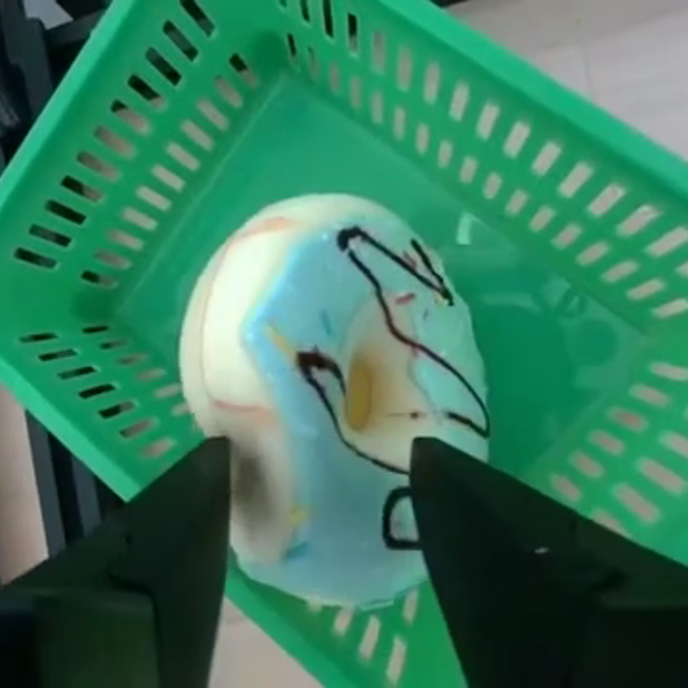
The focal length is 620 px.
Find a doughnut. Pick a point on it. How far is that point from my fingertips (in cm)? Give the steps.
Where the fingertips would meet: pixel (318, 458), depth ~ 11.0 cm
Doughnut: pixel (335, 371), depth ~ 11.1 cm
Forward = object depth - fingertip depth = 11.1 - 11.0 = 0.1 cm
Right of the fingertips ~ 0.3 cm
Down from the fingertips ~ -1.5 cm
Total distance = sqrt(forward**2 + right**2 + down**2) = sqrt(0.1**2 + 0.3**2 + (-1.5)**2) = 1.5 cm
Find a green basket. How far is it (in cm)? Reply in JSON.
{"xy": [669, 316], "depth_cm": 14.1}
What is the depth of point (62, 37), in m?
0.17
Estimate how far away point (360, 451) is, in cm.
11.1
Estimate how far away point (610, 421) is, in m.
0.15
